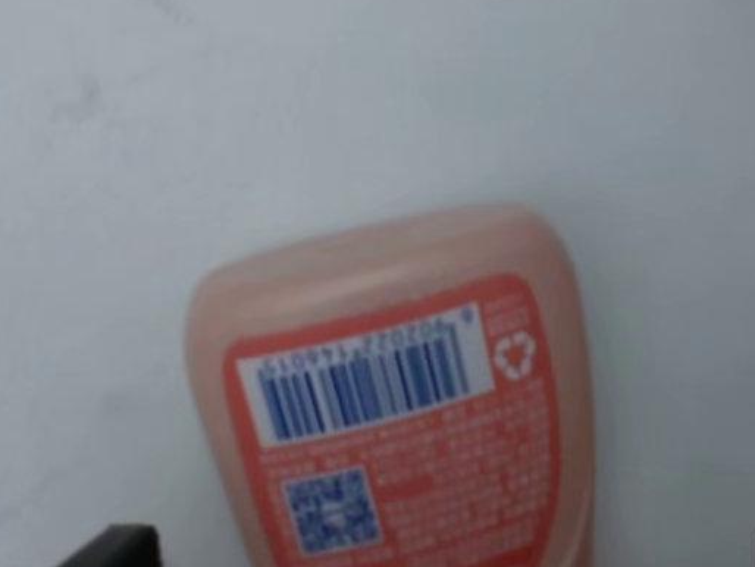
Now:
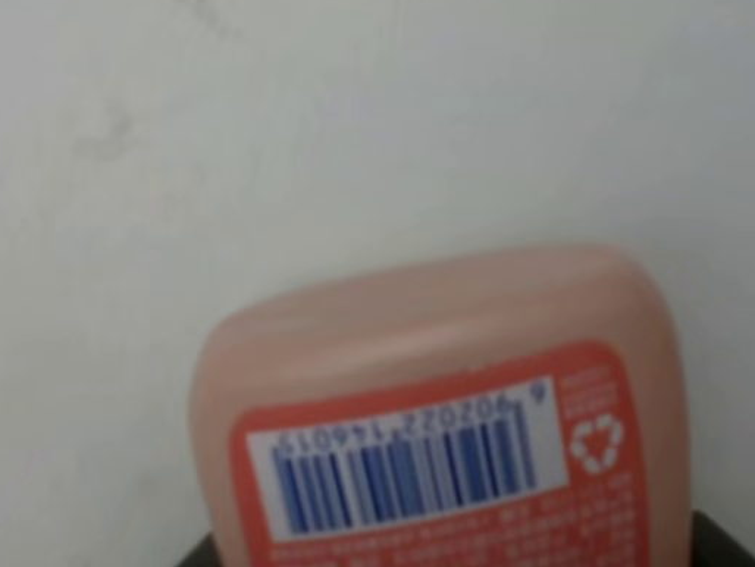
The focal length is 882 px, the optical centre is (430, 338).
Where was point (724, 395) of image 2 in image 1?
[602, 322]
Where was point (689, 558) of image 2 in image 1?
on the gripper
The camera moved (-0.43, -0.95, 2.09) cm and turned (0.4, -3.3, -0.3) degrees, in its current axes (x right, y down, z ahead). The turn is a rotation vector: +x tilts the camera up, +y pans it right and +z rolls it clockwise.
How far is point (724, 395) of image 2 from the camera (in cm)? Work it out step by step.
Match in image 1: (602, 322)
Lens distortion: small
Without the rotation = (602, 322) rotated by (-0.4, 3.3, 0.3) degrees = (655, 329)
Shift in x = 655 − 724 = -69 px
Pixels from centre = 655 − 430 = 225 px
Depth = (focal length × move right − pixels from centre × move ahead) / shift = (882 × (-0.43) − 225 × 2.09) / (-69) = (-379.26 − 470.25) / (-69) = -849.51 / (-69) = 12.3 cm
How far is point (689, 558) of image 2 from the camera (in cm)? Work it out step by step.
Match in image 1: it moves with the camera, so can't triangulate
Depth by eye ≈ 9.8 cm
